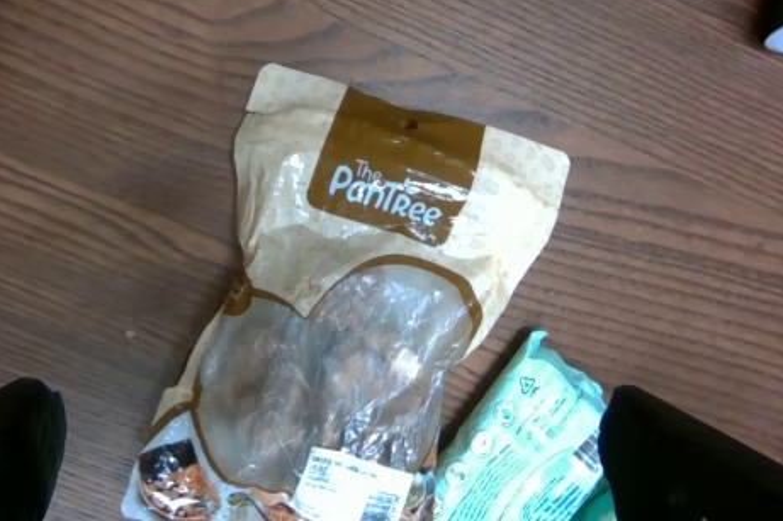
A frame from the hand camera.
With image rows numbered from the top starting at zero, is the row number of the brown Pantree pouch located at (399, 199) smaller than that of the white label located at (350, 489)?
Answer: yes
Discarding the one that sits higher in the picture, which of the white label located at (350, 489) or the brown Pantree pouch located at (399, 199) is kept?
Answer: the white label
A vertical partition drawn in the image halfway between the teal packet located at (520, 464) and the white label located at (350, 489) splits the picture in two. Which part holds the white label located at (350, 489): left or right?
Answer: left
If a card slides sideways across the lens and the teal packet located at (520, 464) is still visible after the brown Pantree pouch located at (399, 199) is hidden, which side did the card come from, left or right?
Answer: left
